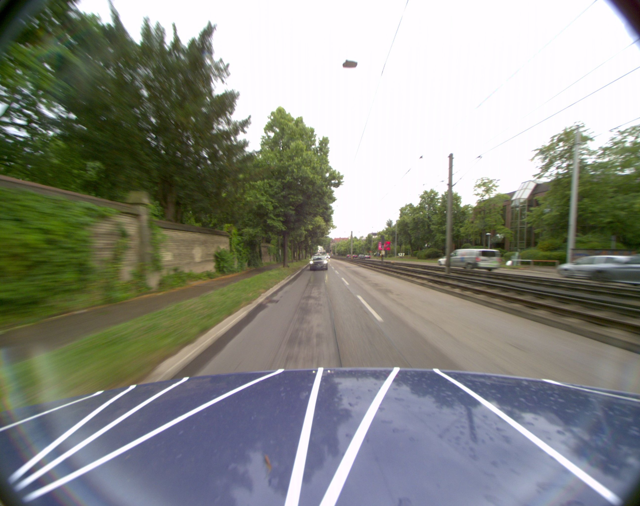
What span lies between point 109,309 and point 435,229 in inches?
2077

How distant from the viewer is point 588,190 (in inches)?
816

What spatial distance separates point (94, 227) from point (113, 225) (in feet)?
2.48

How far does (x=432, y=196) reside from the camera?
1947 inches

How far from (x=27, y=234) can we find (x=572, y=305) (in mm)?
13627

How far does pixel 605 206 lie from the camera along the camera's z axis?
2059cm

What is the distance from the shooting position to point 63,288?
483 cm

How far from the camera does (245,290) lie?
8.73 m

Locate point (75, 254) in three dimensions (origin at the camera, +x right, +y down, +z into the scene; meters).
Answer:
(-5.54, -0.03, 5.06)

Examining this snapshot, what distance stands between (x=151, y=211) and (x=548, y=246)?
3949 centimetres

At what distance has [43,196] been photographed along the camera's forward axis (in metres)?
4.95

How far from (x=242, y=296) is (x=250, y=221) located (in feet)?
37.5

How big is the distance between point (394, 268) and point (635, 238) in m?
25.7

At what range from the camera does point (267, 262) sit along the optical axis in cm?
2744

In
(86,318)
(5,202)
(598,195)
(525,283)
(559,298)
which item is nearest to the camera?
(5,202)

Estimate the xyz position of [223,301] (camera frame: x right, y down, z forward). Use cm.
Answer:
(-285, 133, 653)

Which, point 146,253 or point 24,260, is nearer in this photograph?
point 24,260

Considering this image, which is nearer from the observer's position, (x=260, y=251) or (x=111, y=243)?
(x=111, y=243)

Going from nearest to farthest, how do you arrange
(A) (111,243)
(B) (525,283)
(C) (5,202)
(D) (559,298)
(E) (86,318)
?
(C) (5,202) → (E) (86,318) → (A) (111,243) → (D) (559,298) → (B) (525,283)

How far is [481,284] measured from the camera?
429 inches

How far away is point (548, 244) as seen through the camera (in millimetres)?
28044

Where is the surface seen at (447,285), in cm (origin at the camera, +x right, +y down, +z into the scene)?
(637, 153, 1135)

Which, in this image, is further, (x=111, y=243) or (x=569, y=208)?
(x=569, y=208)
